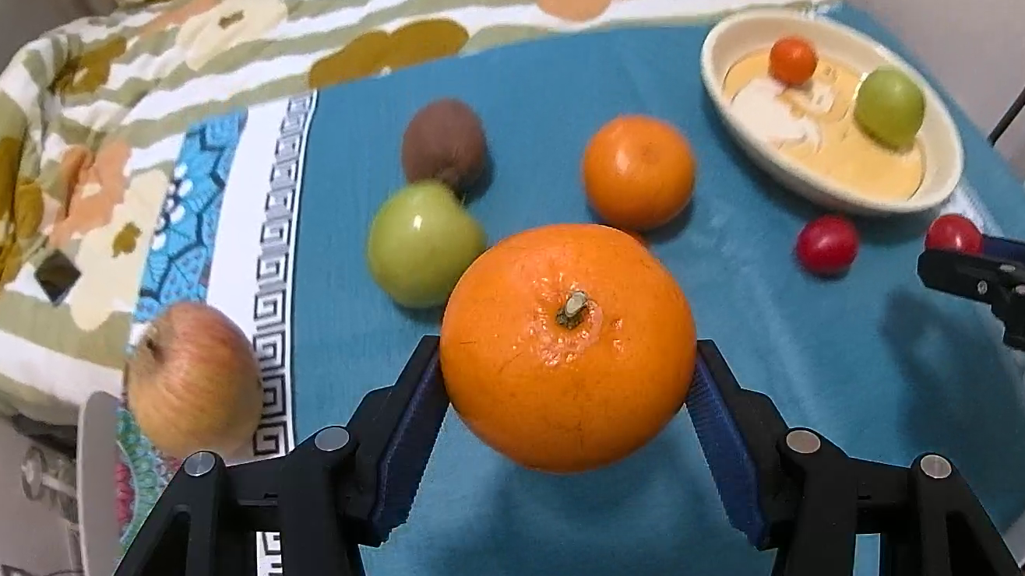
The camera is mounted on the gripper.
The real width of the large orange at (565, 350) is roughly 6 cm.
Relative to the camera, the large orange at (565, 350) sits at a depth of 9 cm.
